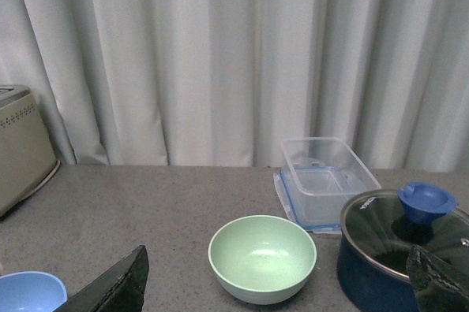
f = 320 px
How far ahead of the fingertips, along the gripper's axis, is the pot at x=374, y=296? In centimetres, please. 16.5 centimetres.
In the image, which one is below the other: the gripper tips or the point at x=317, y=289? The point at x=317, y=289.
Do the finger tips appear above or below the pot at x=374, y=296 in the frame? Above.
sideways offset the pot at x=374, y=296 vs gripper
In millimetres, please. 136 millimetres right.
